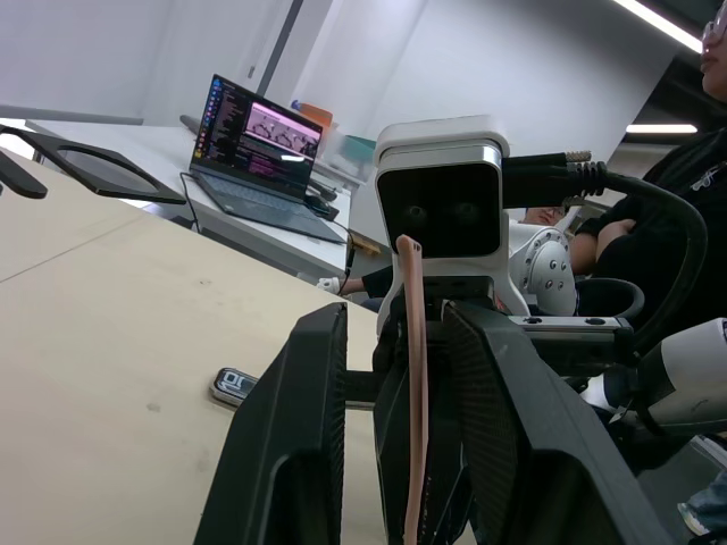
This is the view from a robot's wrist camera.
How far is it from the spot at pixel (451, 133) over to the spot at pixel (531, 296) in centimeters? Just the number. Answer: 16.0
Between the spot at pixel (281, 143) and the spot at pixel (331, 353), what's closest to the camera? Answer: spot at pixel (331, 353)
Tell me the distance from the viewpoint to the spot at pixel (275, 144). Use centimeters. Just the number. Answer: 111.8
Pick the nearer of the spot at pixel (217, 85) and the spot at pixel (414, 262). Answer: spot at pixel (414, 262)
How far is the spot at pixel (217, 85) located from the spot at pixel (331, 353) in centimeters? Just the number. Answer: 106.3
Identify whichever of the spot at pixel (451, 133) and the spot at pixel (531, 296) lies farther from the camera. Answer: spot at pixel (531, 296)
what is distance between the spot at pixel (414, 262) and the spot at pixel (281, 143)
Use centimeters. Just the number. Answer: 110.2
